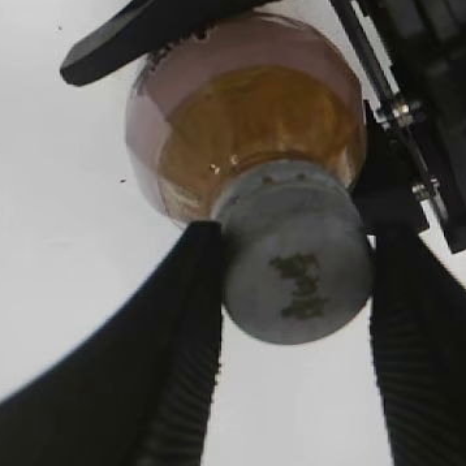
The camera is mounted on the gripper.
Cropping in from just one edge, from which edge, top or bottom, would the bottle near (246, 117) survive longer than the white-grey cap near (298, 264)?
bottom

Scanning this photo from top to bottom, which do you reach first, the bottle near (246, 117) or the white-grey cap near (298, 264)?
the bottle

